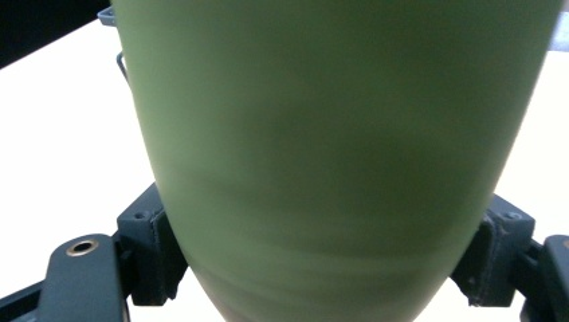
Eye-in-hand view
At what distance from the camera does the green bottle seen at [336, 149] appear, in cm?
Roughly 4.3 centimetres
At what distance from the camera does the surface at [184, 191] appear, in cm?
Roughly 5.5 centimetres
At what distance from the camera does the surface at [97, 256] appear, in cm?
Roughly 6.1 centimetres
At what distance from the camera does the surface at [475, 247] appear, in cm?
Roughly 7.2 centimetres
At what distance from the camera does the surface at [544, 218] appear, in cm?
Roughly 21.8 centimetres
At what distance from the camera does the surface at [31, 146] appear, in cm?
Roughly 31.6 centimetres
